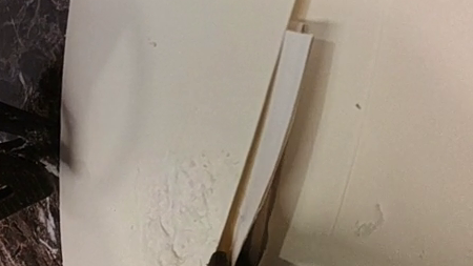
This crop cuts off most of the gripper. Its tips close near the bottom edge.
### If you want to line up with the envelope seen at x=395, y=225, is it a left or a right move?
Right, judging by the image.

